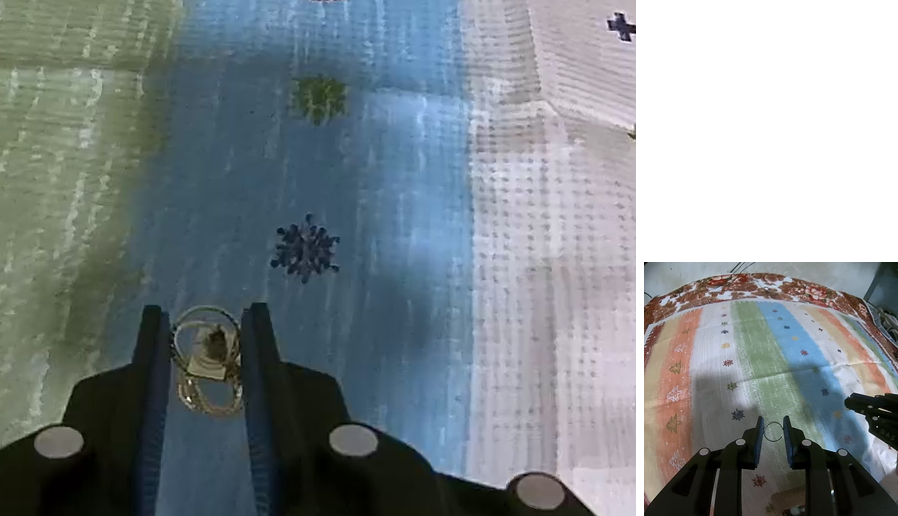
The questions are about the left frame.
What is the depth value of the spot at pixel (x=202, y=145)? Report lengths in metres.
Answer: Depth: 0.214 m.
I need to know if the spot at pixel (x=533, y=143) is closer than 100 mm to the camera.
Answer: No.
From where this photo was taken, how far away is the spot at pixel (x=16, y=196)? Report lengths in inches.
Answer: Roughly 7.9 in from the viewpoint.
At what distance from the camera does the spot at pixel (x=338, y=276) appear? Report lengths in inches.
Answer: It's about 8.0 in away.
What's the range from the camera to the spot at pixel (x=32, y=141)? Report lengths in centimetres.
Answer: About 20.8 cm.
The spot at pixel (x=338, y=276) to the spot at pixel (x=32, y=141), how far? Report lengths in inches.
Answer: Somewhere around 4.9 in.
